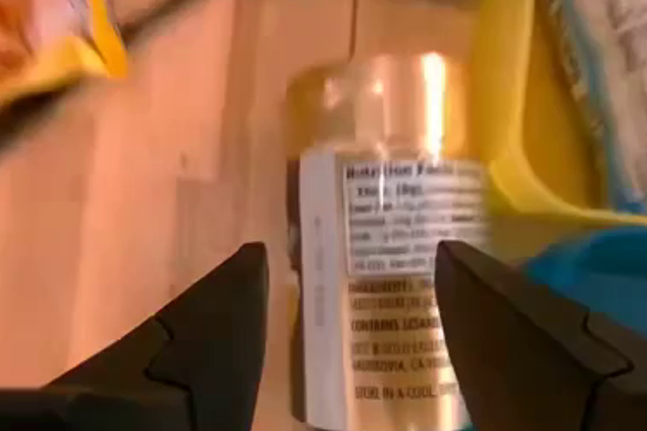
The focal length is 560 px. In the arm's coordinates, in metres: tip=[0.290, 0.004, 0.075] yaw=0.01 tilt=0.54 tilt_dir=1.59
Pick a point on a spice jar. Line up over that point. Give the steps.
Spice jar: at (387, 276)
Spot straight below the gripper: (352, 274)
Offset right in the image ≈ 0.008 m
Offset up in the image ≈ 0.000 m
Image right, in the arm's axes = (cos(yaw), sin(yaw)) = (cos(0.01), sin(0.01)) = (1.000, 0.010)
Image up, in the arm's axes = (-sin(yaw), cos(yaw)) = (-0.010, 1.000)
Move = offset right * image right + offset up * image up = 0.008 * (1.000, 0.010) + 0.000 * (-0.010, 1.000) = (0.008, 0.000) m
Goal = tip + move = (0.290, 0.004) + (0.008, 0.000) = (0.298, 0.004) m
Length of the move = sqrt(0.008^2 + 0.000^2) = 0.008 m
Lined up already (within 0.02 m)? 0.008 < 0.02, so yes
